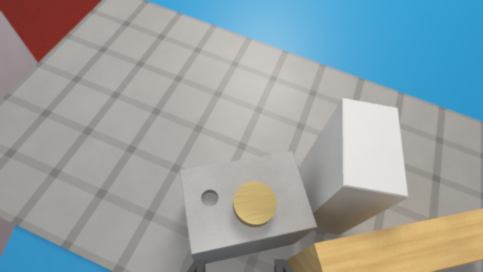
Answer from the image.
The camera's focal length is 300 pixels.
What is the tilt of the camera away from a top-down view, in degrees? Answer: 29 degrees.
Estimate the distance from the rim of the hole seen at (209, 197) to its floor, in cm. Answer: 0.6 cm.
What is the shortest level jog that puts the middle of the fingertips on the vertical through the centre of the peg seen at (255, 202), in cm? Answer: 4.5 cm.
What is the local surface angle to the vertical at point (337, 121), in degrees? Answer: 0 degrees.
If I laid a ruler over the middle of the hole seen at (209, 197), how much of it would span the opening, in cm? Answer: 1.1 cm.
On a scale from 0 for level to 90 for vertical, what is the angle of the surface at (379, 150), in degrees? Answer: 0 degrees.
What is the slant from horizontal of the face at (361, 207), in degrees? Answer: 90 degrees.
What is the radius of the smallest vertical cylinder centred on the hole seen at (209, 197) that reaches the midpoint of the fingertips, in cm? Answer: 4.9 cm.
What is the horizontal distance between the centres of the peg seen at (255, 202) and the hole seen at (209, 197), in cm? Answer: 2.9 cm.
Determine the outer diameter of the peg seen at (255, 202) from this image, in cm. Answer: 2.8 cm.
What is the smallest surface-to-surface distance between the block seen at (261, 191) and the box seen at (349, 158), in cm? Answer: 0.6 cm.
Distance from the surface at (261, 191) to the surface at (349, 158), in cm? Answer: 5.9 cm.
